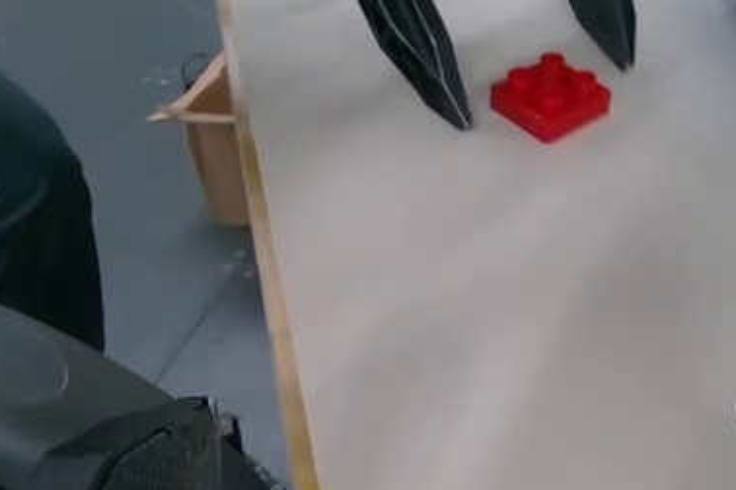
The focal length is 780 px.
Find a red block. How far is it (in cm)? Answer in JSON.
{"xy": [550, 100], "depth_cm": 26.3}
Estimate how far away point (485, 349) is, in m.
0.21
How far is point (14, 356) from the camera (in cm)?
35.4
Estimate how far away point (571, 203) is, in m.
0.25
